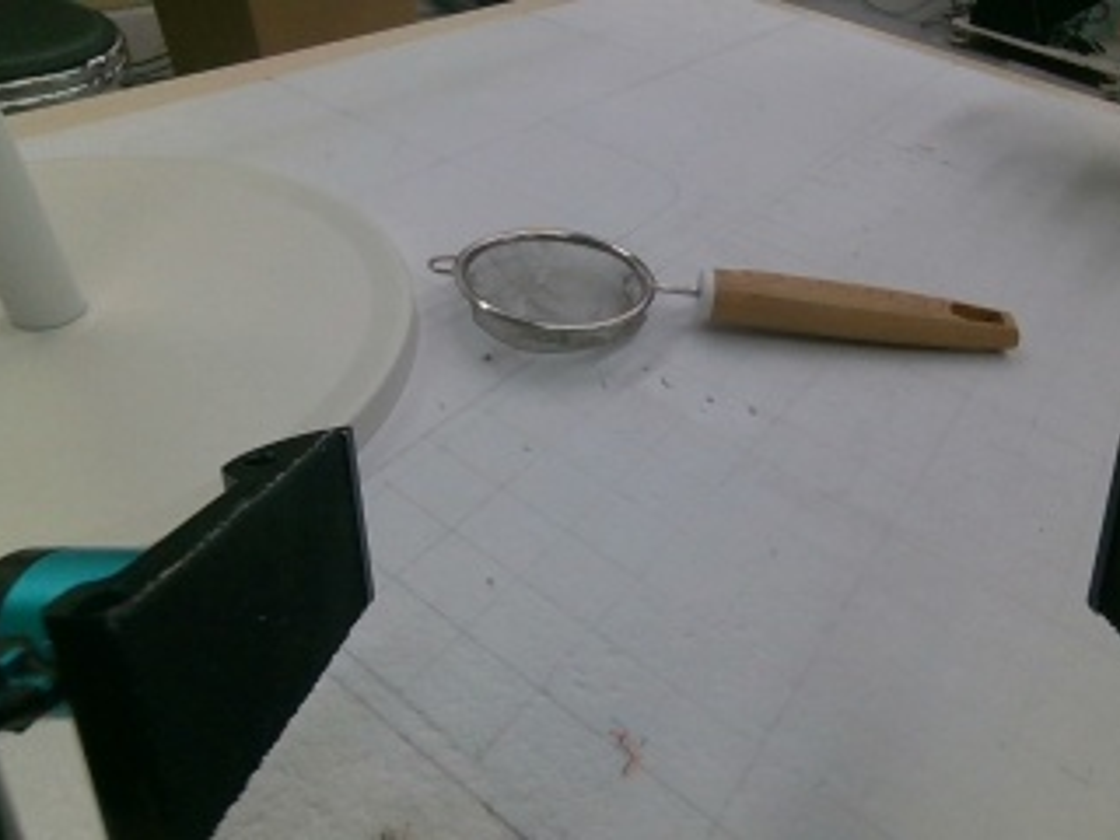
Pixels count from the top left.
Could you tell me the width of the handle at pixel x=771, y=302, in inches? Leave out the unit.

0.8

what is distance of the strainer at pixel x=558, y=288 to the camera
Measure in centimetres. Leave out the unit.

29.0

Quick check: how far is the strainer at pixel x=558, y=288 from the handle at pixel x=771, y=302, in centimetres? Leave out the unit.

8.1

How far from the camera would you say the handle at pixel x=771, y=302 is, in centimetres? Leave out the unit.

27.4

